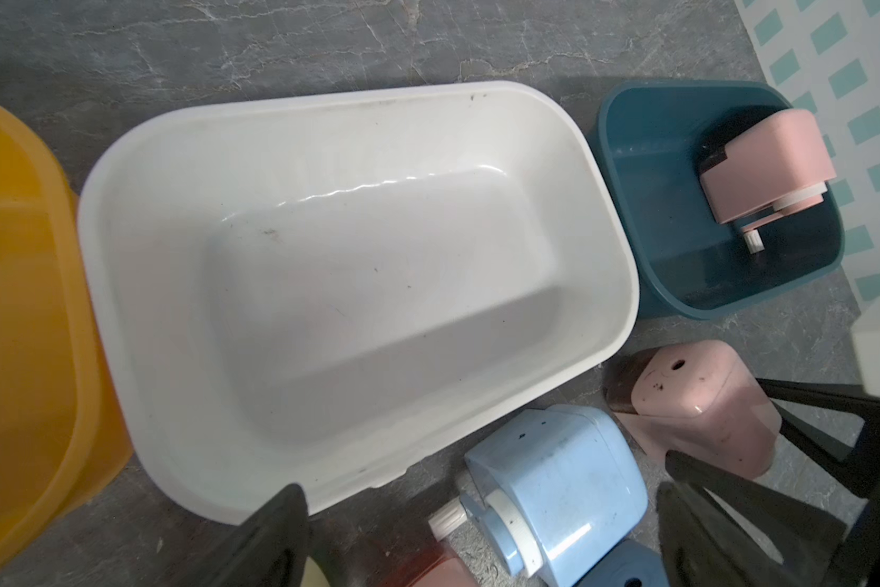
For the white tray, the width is 0.16m.
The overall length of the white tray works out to 0.24m.
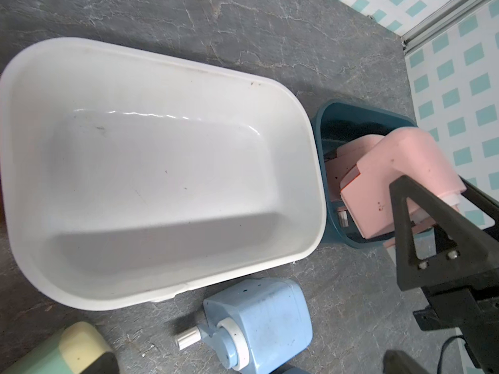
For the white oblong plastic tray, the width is 0.16m.
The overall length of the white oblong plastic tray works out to 0.25m.
